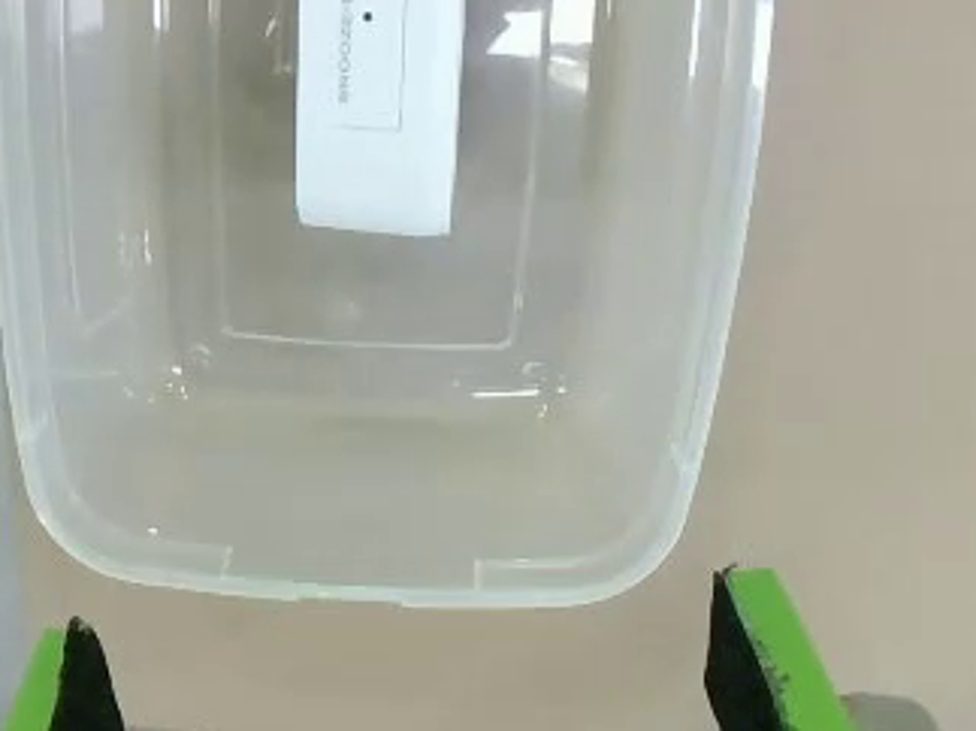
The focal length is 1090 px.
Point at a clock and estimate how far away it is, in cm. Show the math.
Pixel: (379, 10)
Endpoints: (298, 8), (465, 13)
Size in the image = √((465 − 298)² + (13 − 8)²) = 167 px
True size ≈ 4.8 cm
Depth = focal length × true size ÷ size in the image = 1090 × 4.8 ÷ 167 = 31.3 cm
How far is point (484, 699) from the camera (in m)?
0.476
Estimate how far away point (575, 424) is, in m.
0.419
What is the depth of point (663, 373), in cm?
33.8
